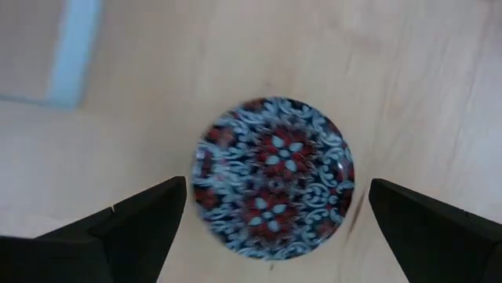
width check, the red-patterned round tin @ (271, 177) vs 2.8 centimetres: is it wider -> Yes.
